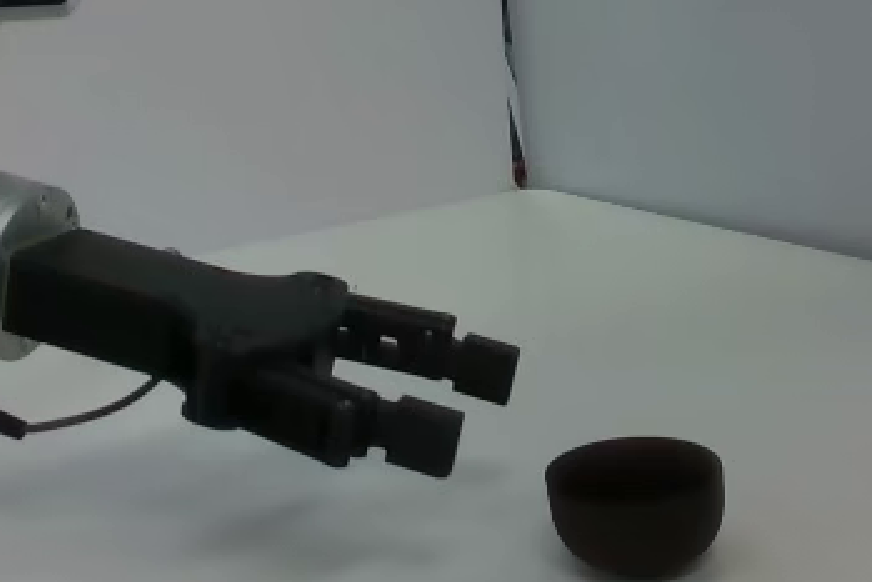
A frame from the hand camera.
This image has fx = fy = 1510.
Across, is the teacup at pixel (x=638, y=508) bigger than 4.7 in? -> no
